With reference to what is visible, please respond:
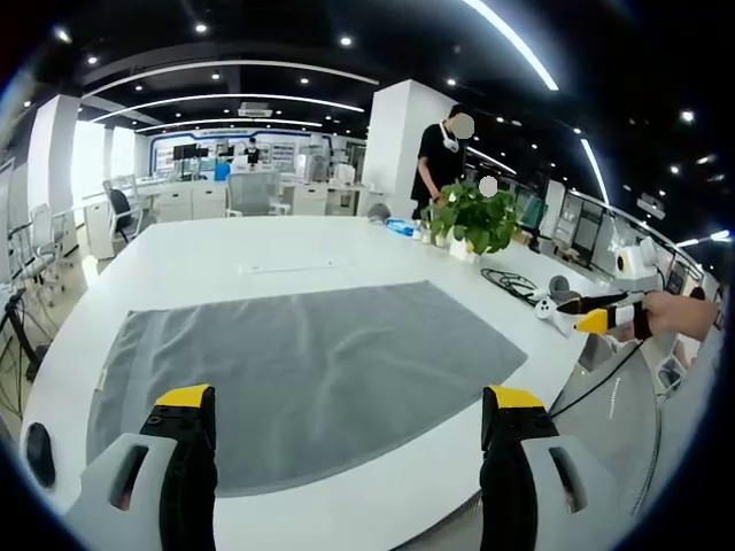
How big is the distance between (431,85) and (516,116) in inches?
61.88

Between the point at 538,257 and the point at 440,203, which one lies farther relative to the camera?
the point at 538,257

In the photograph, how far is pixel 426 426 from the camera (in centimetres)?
24.7

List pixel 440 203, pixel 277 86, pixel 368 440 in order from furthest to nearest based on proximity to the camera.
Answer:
pixel 277 86 → pixel 440 203 → pixel 368 440

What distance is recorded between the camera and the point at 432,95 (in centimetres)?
285.1

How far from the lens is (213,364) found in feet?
0.905

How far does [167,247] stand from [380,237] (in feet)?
2.636

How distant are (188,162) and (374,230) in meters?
5.654

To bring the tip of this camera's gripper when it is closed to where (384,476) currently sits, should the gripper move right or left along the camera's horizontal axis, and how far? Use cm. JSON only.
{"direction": "right", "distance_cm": 2.8}

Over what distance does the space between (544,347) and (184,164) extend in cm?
646.3

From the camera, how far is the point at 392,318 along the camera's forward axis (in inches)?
17.80

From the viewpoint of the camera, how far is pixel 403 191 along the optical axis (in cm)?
330.1

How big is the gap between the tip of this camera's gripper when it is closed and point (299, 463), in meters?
0.155

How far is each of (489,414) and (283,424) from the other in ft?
0.734

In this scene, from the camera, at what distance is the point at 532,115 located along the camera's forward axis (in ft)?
8.216

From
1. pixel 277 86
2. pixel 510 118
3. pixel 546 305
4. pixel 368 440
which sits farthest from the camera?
pixel 277 86

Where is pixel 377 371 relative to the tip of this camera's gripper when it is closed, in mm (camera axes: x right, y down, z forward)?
(28, 78, 199)

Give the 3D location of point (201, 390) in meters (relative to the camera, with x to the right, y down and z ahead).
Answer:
(-0.067, 0.047, 0.079)

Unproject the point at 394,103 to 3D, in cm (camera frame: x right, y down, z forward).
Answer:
(55.7, -276.3, 307.1)

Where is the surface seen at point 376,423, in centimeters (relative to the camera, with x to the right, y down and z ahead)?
(2.0, 16.5, 24.5)

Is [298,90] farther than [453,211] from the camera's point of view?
Yes

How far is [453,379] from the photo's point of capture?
32.4 cm

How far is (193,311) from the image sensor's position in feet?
1.199

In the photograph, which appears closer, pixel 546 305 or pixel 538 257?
pixel 546 305

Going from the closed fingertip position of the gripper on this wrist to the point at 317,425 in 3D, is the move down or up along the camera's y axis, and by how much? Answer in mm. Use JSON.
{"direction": "down", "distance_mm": 110}

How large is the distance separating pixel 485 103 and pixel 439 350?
4.401m

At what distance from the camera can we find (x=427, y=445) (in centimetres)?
22.1
